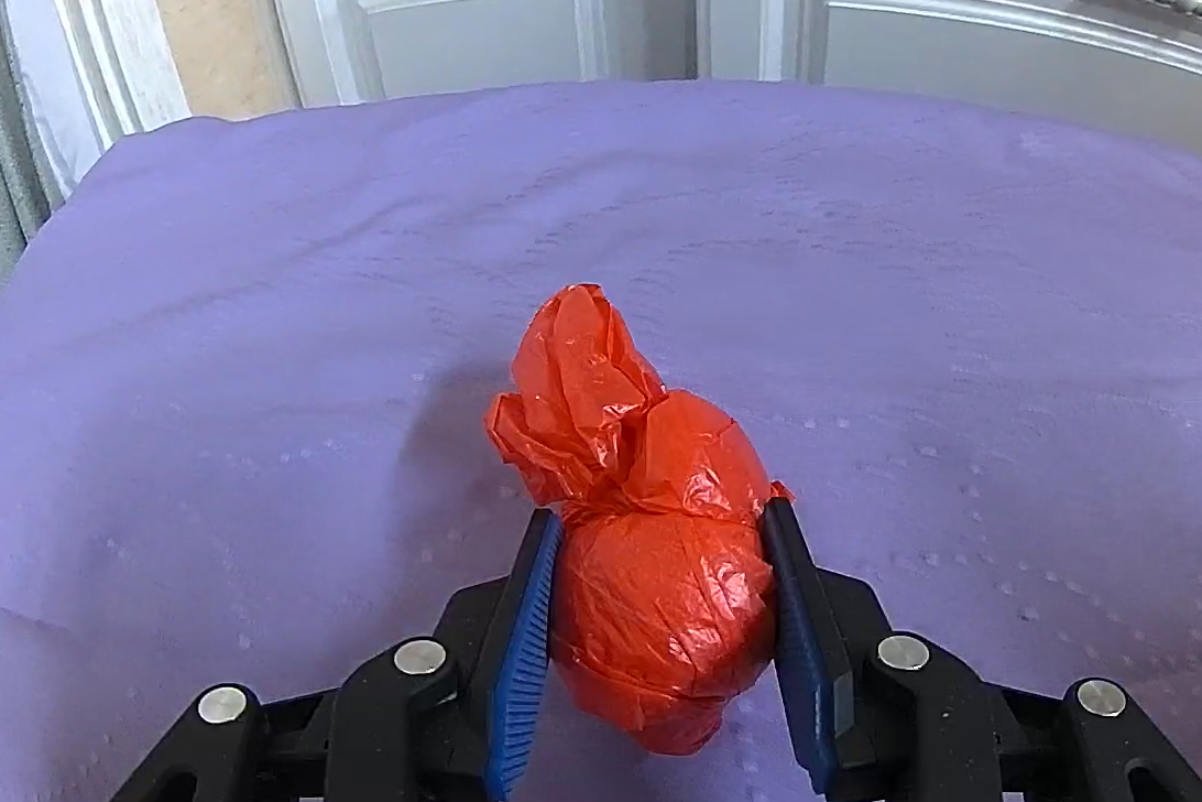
Moving sideways at a steady speed, the purple cloth at (1013, 353) would exit the picture quickest by heading which way, right or left? Right.
To spot the purple cloth at (1013, 353) near the end of an edge-to-edge sweep of the photo, should the sweep begin at the right or left edge? Left.
